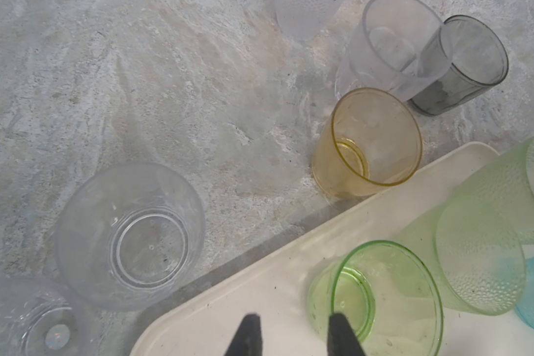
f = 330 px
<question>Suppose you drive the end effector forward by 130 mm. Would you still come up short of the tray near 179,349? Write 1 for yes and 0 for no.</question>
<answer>0</answer>
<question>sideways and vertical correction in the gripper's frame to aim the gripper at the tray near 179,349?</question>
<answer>Left 3.1 in, down 5.3 in.</answer>
